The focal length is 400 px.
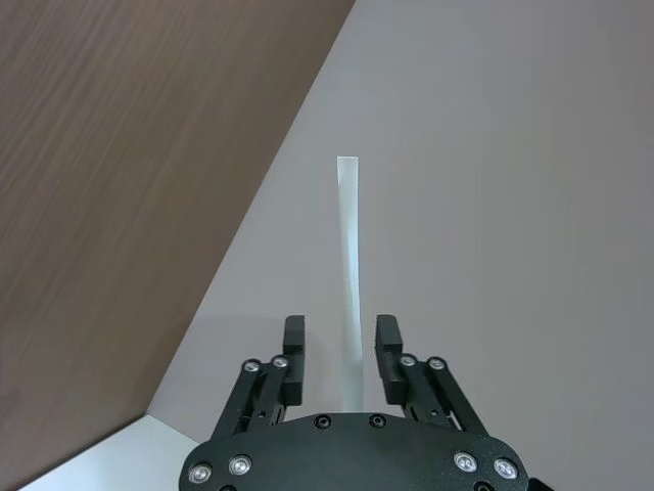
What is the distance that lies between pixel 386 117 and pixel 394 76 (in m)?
0.056

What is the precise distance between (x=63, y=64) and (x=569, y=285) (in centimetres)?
56.9

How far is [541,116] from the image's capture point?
50.7 centimetres

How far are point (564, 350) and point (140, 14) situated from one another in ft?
1.920

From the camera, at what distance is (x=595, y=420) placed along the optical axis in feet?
1.663

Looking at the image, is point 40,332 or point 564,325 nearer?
point 40,332

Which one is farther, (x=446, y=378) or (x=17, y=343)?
(x=17, y=343)

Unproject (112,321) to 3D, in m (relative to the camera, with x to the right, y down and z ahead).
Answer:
(-0.262, 0.091, 0.490)

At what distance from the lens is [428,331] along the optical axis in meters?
0.541

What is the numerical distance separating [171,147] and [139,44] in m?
0.127

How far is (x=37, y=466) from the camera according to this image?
47.9 cm

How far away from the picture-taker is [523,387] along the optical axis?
52.1 centimetres

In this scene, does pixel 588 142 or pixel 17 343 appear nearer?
pixel 17 343

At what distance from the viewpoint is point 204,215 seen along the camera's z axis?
594mm

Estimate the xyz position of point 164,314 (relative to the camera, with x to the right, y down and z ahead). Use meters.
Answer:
(-0.252, 0.104, 0.623)

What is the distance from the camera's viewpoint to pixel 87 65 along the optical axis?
11.50 inches

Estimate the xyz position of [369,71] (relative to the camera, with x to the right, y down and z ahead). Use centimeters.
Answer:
(6.1, -24.6, 56.0)

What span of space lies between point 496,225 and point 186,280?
0.468 m

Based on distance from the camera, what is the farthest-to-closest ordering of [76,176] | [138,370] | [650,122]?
[138,370]
[650,122]
[76,176]

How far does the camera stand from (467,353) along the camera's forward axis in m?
0.532

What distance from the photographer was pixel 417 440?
0.114 metres

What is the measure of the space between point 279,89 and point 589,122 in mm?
421

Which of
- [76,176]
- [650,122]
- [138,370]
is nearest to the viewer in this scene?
[76,176]
